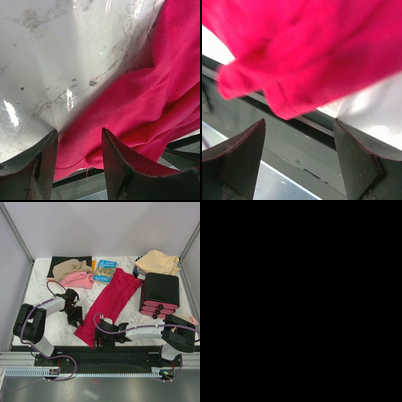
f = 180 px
From the wrist camera, does the red shirt seen at x=168, y=91 show up left or right of the gripper?
(1) right (2) left
-> (1) right
Please estimate how far the red shirt seen at x=168, y=91 lies ahead of the gripper tips along its pointing axis.
(1) 0.9 inches (2) 0.4 inches (3) 1.8 inches
-> (1) 0.9 inches
